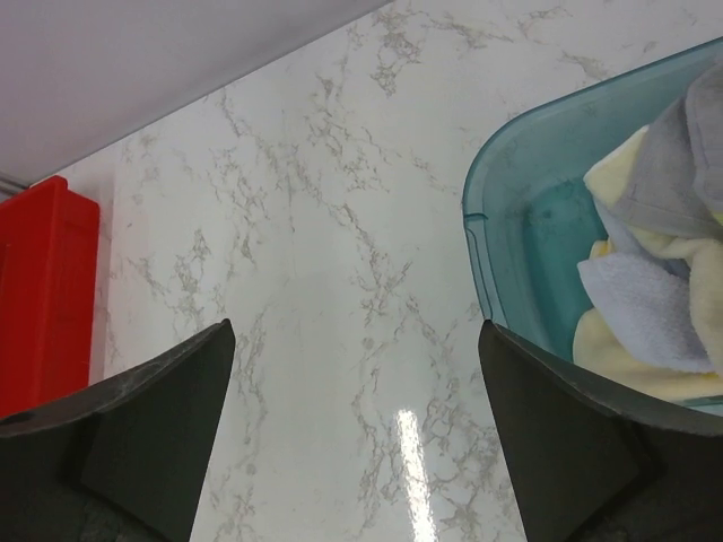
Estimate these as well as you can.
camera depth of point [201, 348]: 121 mm
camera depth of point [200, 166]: 640 mm
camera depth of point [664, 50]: 401 mm
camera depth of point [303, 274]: 515 mm
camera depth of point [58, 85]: 645 mm
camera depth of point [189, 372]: 112 mm
